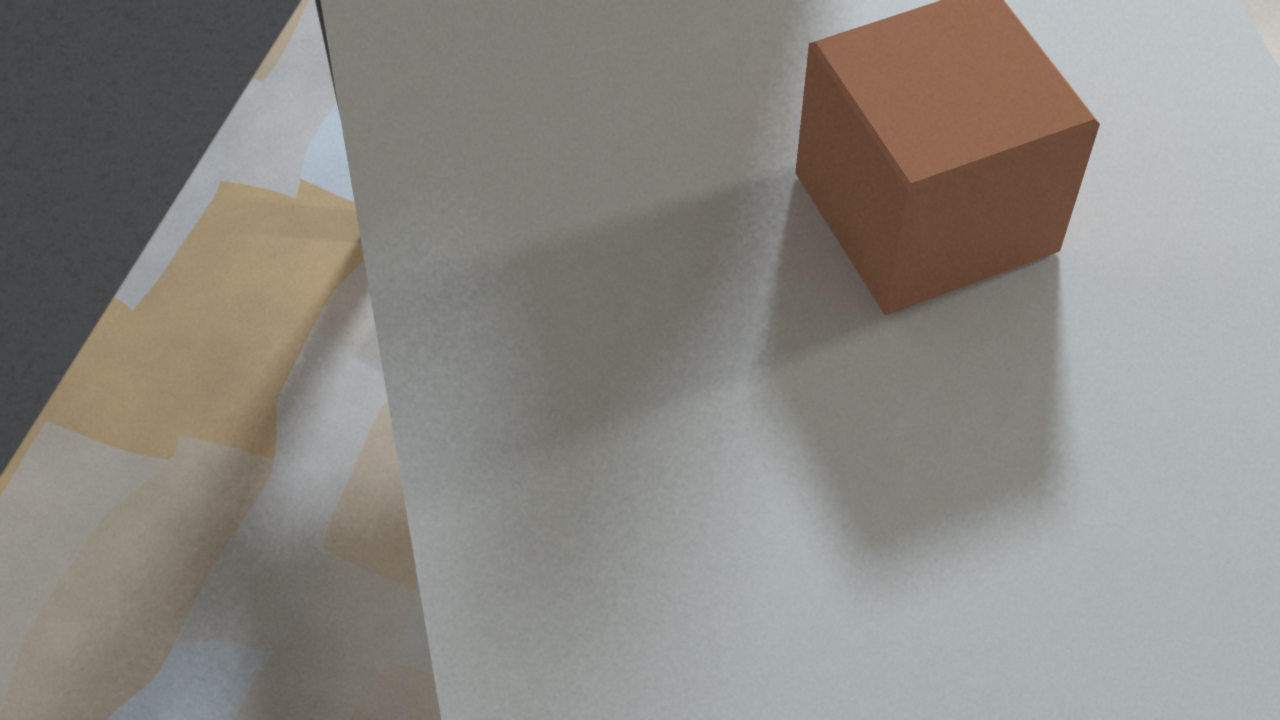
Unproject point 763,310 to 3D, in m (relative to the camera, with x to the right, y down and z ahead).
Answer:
(0.024, -0.010, 0.348)

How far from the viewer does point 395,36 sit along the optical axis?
391 mm

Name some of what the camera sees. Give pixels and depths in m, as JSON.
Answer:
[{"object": "cube", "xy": [941, 147], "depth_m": 0.319}]

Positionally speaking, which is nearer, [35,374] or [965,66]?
[965,66]

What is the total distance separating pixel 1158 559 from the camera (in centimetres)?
31.7

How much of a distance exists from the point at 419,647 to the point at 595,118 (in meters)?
0.387

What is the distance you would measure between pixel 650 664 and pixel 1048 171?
118 mm

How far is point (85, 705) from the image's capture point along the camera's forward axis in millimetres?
703

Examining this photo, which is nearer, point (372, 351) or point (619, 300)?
point (619, 300)

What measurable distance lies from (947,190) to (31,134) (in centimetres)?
155.7

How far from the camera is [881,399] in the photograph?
1.104 ft

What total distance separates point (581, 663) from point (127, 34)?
63.90 inches

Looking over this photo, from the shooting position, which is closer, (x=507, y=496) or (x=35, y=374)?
(x=507, y=496)

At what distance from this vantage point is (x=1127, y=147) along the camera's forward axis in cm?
37.2

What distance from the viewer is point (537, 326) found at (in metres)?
0.346

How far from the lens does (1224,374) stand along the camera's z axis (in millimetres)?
339

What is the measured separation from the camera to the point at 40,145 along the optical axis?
1.713 metres

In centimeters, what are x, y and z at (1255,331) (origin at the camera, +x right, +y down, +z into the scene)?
(12.1, -0.6, 34.5)
